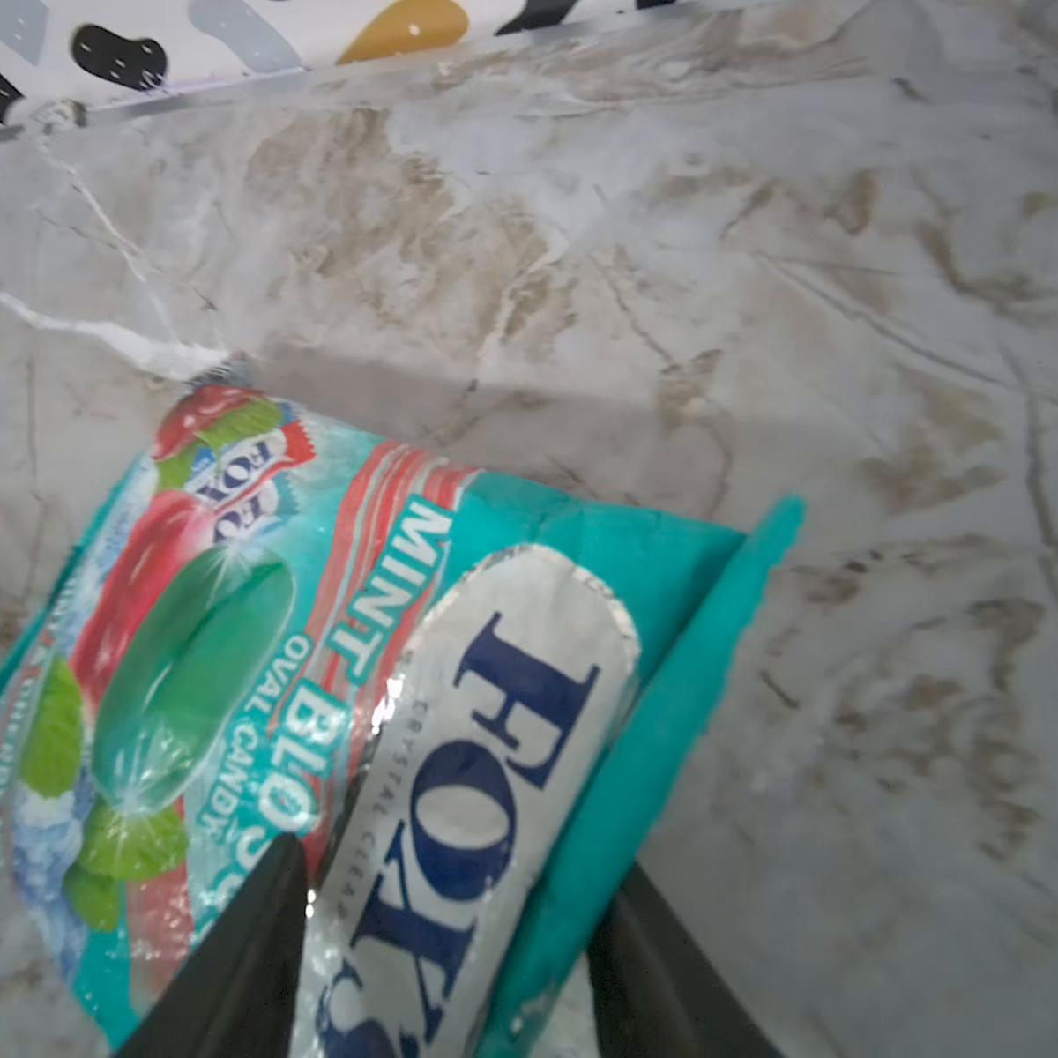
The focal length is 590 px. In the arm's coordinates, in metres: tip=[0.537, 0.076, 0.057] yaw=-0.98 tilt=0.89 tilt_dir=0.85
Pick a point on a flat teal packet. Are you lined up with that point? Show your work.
Flat teal packet: at (199, 659)
Spot straight below the gripper: (438, 864)
Offset right in the picture ≈ -0.042 m
Offset up in the picture ≈ 0.031 m
Picture right, in the arm's axes = (cos(yaw), sin(yaw)) = (cos(-0.98), sin(-0.98)) = (0.557, -0.830)
Picture up, in the arm's axes = (-sin(yaw), cos(yaw)) = (0.830, 0.557)
Move = offset right × picture right + offset up × picture up = -0.042 × (0.557, -0.830) + 0.031 × (0.830, 0.557) = (0.002, 0.052) m
Goal = tip + move = (0.537, 0.076) + (0.002, 0.052) = (0.539, 0.128) m
Length of the move = √(0.002² + 0.052²) = 0.052 m
Lined up (within 0.02 m)? 0.052 ≥ 0.02, so no
